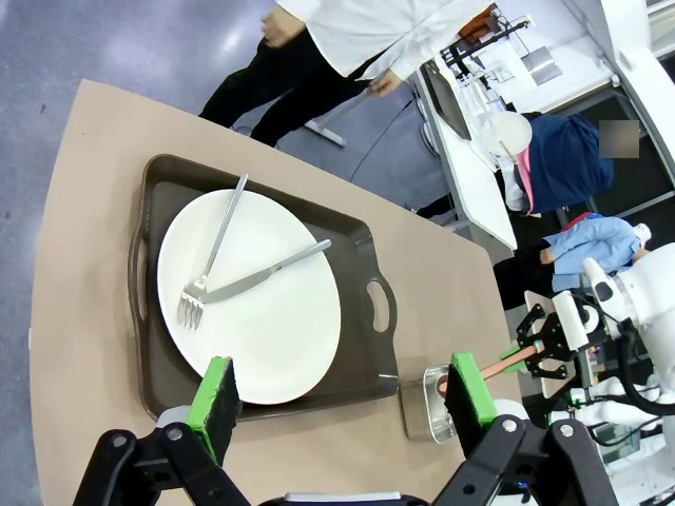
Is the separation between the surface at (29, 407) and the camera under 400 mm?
no

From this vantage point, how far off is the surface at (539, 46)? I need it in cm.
about 360.2 cm

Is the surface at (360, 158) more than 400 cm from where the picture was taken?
no

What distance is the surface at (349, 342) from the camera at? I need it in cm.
about 55.0 cm

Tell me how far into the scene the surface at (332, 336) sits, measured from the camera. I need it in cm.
about 49.7 cm

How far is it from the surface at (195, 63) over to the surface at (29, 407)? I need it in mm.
about 1682 mm

